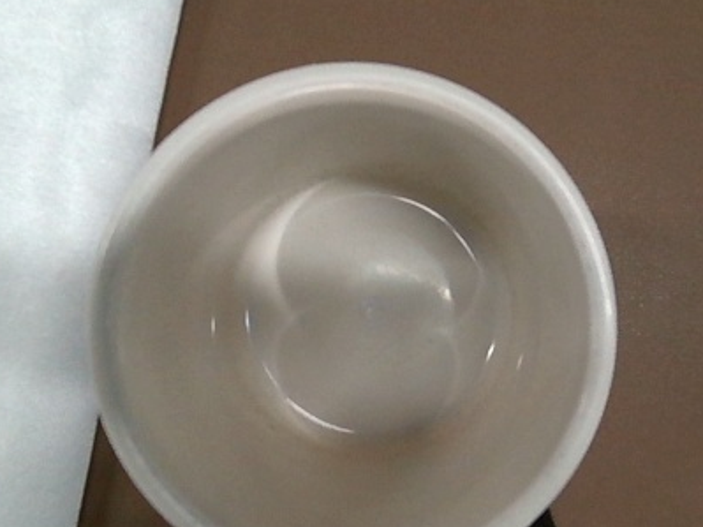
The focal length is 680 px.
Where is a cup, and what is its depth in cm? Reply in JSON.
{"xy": [355, 304], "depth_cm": 20.4}
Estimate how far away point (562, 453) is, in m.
0.120
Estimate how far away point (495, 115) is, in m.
0.123
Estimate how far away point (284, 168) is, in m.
0.170
